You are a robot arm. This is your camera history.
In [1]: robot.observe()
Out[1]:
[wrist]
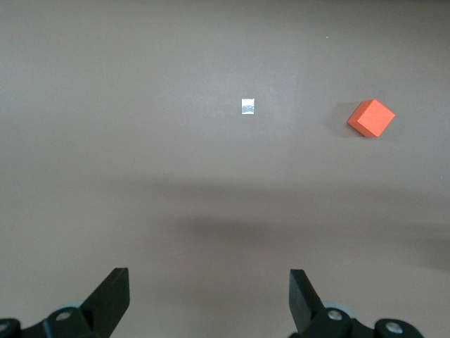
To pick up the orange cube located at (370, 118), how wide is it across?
around 62 mm
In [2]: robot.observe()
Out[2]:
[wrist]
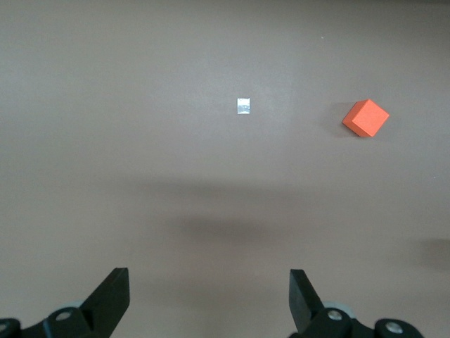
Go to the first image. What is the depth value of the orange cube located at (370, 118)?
around 480 mm
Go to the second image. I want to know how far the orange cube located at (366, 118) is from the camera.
around 484 mm
